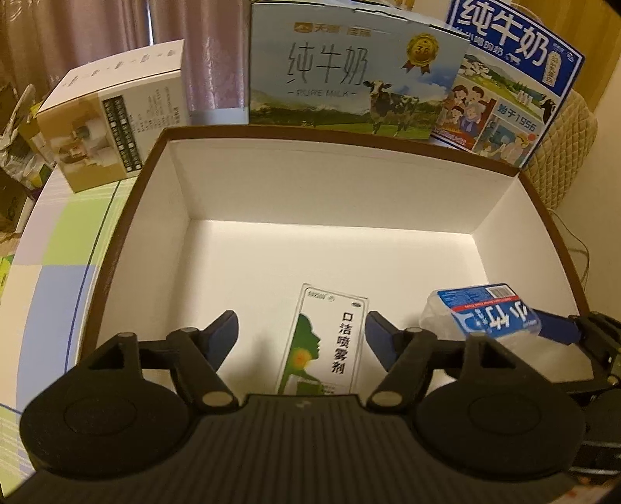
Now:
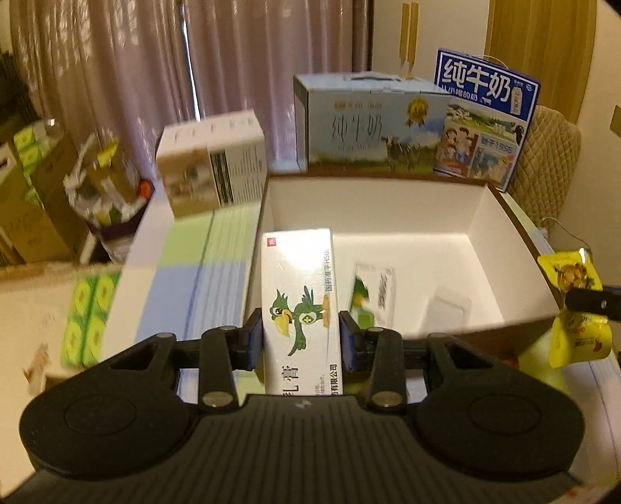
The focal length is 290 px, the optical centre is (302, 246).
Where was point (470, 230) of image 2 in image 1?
[479, 230]
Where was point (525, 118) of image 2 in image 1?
[559, 93]
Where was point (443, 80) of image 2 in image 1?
[459, 20]
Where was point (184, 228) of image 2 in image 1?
[82, 204]
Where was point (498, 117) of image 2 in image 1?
[526, 83]
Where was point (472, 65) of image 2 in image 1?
[502, 10]
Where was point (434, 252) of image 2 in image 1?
[427, 261]
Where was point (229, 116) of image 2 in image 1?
[147, 50]
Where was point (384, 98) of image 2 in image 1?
[375, 24]
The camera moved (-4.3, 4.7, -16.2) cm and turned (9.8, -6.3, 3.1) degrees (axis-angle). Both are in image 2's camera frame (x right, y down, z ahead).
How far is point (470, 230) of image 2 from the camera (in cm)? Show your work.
In image 1: (479, 230)
Lens distortion: too large to triangulate
Estimated depth ≈ 44.5 cm
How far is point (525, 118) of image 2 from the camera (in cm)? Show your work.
In image 1: (559, 93)
Lens distortion: too large to triangulate
Estimated depth ≈ 41.9 cm
